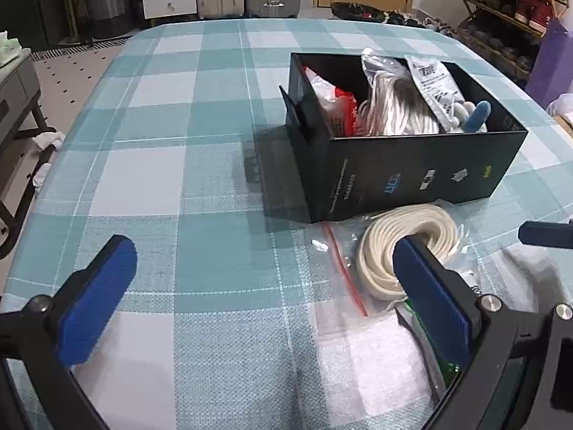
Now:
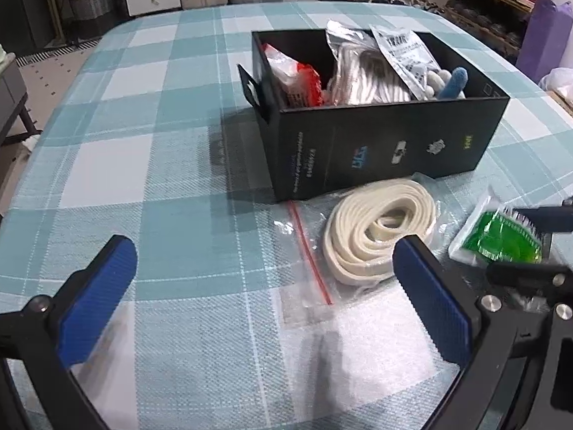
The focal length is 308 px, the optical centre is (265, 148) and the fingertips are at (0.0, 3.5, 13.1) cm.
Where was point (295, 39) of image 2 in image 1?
[331, 63]
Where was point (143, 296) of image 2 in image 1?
[183, 309]
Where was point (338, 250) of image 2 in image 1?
[372, 267]
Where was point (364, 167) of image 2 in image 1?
[395, 192]
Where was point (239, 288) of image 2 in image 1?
[278, 303]
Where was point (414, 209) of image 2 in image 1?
[438, 233]
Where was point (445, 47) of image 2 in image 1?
[468, 78]
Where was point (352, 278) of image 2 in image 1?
[385, 293]
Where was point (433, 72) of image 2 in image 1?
[458, 103]
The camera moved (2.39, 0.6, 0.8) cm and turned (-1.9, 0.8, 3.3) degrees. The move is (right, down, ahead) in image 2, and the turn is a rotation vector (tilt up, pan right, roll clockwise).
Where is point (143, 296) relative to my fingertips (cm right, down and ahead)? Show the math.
Match in image 1: (183, 309)
Lens distortion: too large to triangulate
Estimated depth ≈ 14.8 cm
Right of the camera ≈ -6.8 cm
Down from the camera ≈ 8.3 cm
Offset = (right, down, depth) − fingertips = (-6.8, 8.3, 14.8) − (0.0, 3.5, 13.1) = (-6.8, 4.8, 1.7) cm
Between the fingers? no
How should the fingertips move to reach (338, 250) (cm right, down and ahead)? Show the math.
Match in image 1: (372, 267)
Lens distortion: too large to triangulate
Estimated depth ≈ 15.6 cm
Right of the camera ≈ 3.9 cm
Down from the camera ≈ 5.5 cm
Offset = (right, down, depth) − fingertips = (3.9, 5.5, 15.6) − (0.0, 3.5, 13.1) = (3.9, 2.0, 2.5) cm
Between the fingers? no
